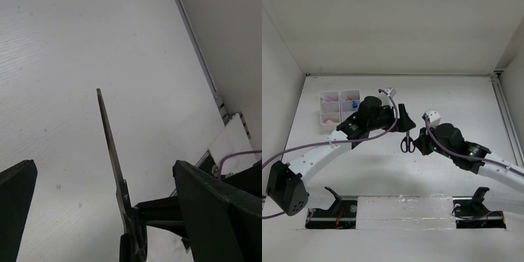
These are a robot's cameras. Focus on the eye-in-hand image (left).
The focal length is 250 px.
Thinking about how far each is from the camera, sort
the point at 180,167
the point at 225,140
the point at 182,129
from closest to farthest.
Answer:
1. the point at 180,167
2. the point at 182,129
3. the point at 225,140

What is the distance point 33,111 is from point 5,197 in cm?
25.7

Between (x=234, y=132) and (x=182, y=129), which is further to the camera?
(x=234, y=132)

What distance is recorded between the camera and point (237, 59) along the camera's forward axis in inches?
26.55

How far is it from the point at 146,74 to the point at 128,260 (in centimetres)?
39.7

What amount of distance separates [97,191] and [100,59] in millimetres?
222

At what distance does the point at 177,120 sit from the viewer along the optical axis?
1.811 feet

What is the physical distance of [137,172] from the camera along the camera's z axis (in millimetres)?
457

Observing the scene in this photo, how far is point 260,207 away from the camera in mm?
78

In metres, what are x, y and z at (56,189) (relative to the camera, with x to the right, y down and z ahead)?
(-0.107, 0.084, 0.348)

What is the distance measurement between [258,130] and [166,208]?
0.649 metres

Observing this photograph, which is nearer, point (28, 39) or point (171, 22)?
point (28, 39)

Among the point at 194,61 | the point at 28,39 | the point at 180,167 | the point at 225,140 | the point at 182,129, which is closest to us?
the point at 180,167

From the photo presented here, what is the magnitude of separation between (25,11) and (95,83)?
0.476 ft

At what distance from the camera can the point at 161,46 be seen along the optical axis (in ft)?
1.789

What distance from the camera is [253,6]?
0.595 m

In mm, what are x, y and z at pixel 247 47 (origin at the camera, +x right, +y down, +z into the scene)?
(289, -207, 645)

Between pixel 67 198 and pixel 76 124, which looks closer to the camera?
pixel 67 198

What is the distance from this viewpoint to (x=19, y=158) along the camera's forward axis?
0.319 meters

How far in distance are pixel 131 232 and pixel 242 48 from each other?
0.626m

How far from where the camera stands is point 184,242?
0.516 m

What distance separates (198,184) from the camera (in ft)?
0.356

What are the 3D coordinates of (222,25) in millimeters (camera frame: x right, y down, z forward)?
(230, -265, 652)
